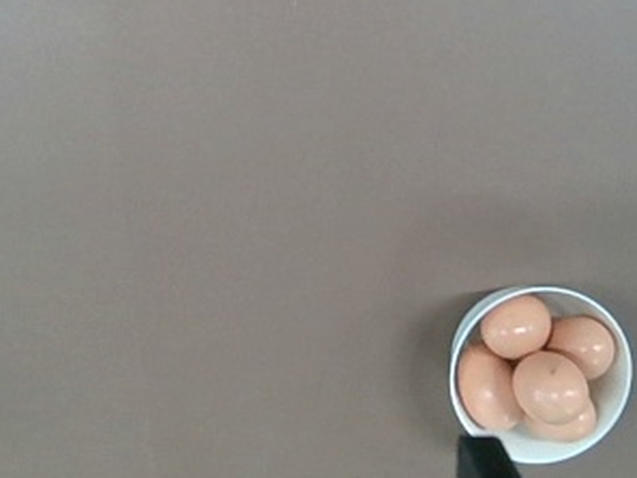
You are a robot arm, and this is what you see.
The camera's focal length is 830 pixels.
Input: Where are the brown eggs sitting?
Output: In the white bowl
Input: distance from camera to the bowl located at (462, 384)?
Output: Close to 22.2 inches.
Input: I want to know how far the point at (440, 140) is from the camera.
Output: 22.0 inches, roughly.
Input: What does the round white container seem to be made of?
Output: Plastic or ceramic
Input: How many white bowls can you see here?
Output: One
Input: At what distance from the camera does the point at (260, 43) appear?
Output: 21.1 inches, roughly.
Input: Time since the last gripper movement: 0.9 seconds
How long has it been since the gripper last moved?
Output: It has been 0.9 seconds since the gripper last moved.
